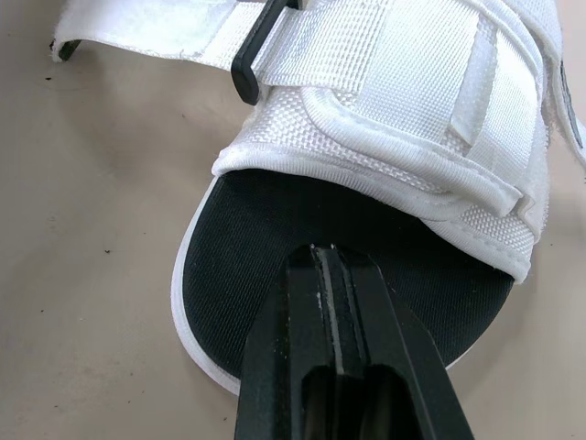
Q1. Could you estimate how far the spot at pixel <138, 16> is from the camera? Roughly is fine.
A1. 0.10 metres.

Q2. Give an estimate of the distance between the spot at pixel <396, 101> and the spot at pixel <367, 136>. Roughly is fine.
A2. The distance is about 0.01 metres.

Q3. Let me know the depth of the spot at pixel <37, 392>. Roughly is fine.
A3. I'd estimate 0.08 metres.

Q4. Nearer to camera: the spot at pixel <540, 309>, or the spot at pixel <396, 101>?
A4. The closer one is the spot at pixel <396, 101>.

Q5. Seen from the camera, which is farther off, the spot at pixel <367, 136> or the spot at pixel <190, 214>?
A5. The spot at pixel <190, 214> is deeper.

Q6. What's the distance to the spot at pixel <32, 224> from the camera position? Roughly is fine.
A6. Looks like 0.10 metres.

